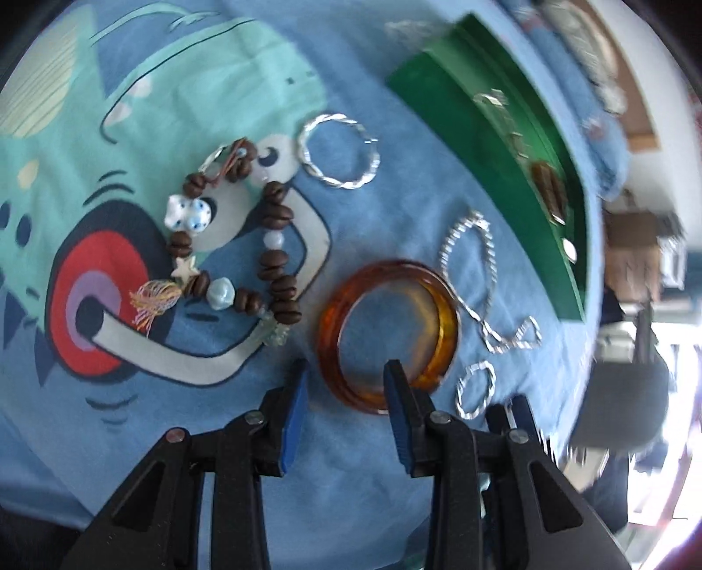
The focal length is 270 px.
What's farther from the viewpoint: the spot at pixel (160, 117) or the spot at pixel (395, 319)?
Between the spot at pixel (395, 319) and the spot at pixel (160, 117), the one that lies farther from the camera is the spot at pixel (395, 319).
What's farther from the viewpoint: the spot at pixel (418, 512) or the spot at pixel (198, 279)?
Between the spot at pixel (198, 279) and the spot at pixel (418, 512), the one that lies farther from the camera is the spot at pixel (418, 512).
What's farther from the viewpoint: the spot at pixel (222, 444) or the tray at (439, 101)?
Between the tray at (439, 101) and the spot at pixel (222, 444), the one that lies farther from the camera is the tray at (439, 101).
